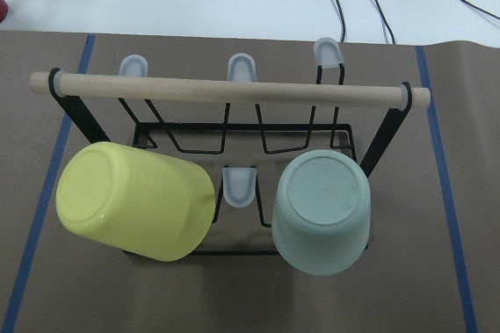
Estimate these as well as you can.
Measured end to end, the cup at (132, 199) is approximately 10.3 centimetres.
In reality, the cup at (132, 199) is 6.3 centimetres wide.
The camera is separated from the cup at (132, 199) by 24.2 centimetres.
